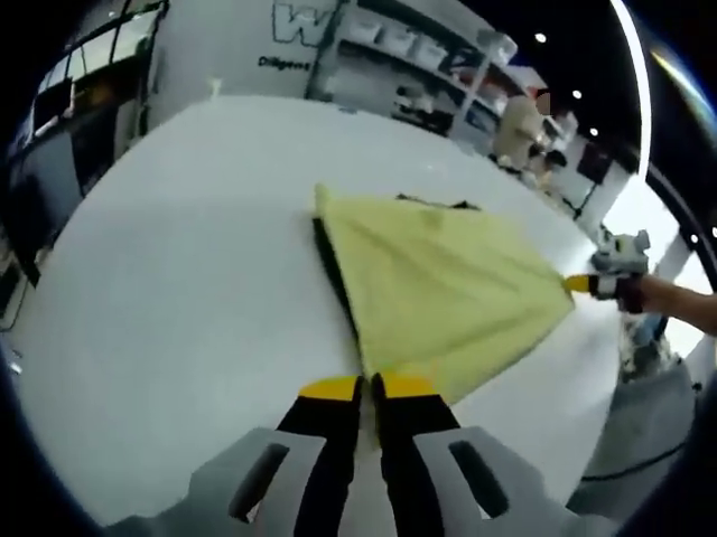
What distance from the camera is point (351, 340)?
0.496 feet

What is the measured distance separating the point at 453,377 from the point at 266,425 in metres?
0.120

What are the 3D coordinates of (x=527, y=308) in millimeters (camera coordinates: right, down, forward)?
(184, 43, 223)

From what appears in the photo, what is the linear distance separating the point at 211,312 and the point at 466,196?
1.553 ft

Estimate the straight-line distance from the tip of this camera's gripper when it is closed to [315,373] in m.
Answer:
0.028

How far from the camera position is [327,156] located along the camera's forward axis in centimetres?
35.3

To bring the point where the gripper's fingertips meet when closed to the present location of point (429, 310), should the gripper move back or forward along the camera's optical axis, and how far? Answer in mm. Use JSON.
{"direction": "forward", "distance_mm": 53}

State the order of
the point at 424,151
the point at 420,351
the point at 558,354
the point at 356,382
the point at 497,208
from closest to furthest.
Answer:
the point at 356,382 → the point at 420,351 → the point at 558,354 → the point at 497,208 → the point at 424,151

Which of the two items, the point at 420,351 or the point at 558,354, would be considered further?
the point at 558,354

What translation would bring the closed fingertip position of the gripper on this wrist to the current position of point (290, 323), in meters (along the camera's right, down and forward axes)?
(-0.045, -0.016, 0.021)

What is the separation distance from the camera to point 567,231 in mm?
797

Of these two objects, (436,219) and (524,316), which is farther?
(436,219)

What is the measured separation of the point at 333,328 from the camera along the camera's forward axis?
15.3 centimetres

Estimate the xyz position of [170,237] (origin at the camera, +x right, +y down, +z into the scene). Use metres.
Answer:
(-0.165, -0.028, 0.152)

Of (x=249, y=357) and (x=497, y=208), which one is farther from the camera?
(x=497, y=208)

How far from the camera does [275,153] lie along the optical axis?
308 mm

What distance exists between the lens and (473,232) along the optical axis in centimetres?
29.0

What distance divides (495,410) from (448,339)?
7.2cm

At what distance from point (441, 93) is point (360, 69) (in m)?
0.953

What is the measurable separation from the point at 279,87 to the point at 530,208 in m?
2.301

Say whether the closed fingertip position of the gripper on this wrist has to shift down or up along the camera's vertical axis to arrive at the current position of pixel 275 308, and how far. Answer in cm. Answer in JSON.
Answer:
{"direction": "up", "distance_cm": 2.5}

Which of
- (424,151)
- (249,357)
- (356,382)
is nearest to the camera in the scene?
(356,382)

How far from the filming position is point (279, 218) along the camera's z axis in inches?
8.29

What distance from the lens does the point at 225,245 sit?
6.64 inches

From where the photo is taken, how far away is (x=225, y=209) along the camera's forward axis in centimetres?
19.6

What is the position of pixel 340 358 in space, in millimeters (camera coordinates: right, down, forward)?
(-15, 54, 140)

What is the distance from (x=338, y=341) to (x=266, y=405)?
6.2 centimetres
